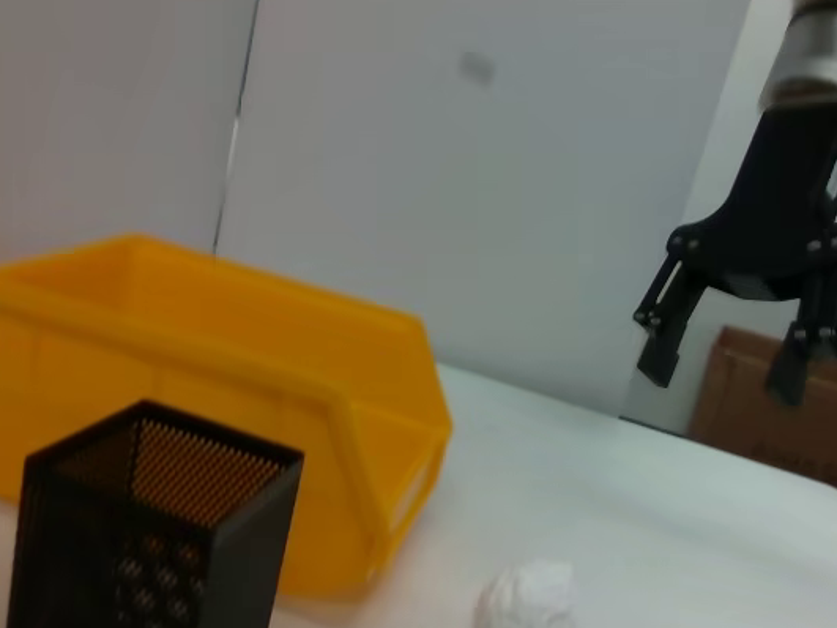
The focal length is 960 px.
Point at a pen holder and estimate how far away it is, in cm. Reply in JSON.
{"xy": [156, 512], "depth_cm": 31.4}
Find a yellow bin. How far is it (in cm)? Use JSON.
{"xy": [104, 325], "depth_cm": 43.7}
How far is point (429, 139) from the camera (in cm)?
82.9
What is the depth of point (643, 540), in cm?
61.4
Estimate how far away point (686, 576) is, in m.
0.581
